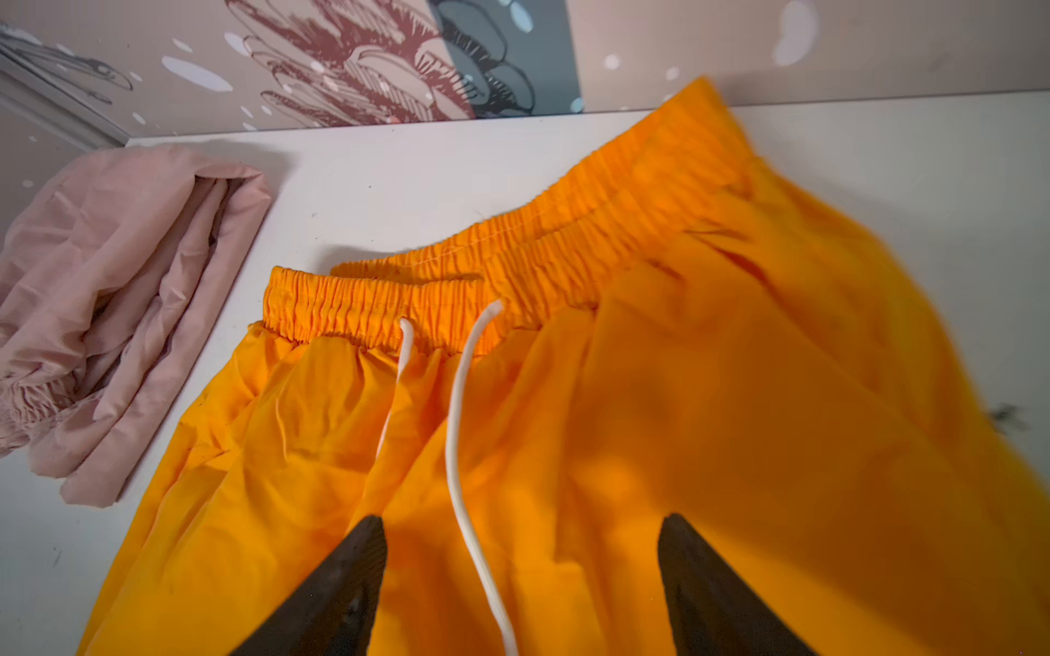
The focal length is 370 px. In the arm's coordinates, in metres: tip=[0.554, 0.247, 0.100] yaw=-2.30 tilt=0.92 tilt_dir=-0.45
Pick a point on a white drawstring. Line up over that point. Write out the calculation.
White drawstring: pixel (494, 308)
Going straight down, the gripper lands at: (567, 518)
Error right in the picture ~ -0.030 m
Error up in the picture ~ 0.085 m
Picture right, in the arm's axes = (cos(yaw), sin(yaw)) = (cos(-2.30), sin(-2.30)) = (-0.666, -0.746)
Picture up, in the arm's axes = (-sin(yaw), cos(yaw)) = (0.746, -0.666)
Move = error right * picture right + error up * picture up = -0.030 * (-0.666, -0.746) + 0.085 * (0.746, -0.666) = (0.083, -0.034) m
Goal = tip + move = (0.554, 0.247) + (0.083, -0.034) = (0.637, 0.213) m
Distance to move = sqrt(0.083**2 + (-0.034)**2) = 0.090 m
Lined up to begin with (within 0.02 m)? 0.090 >= 0.02, so no
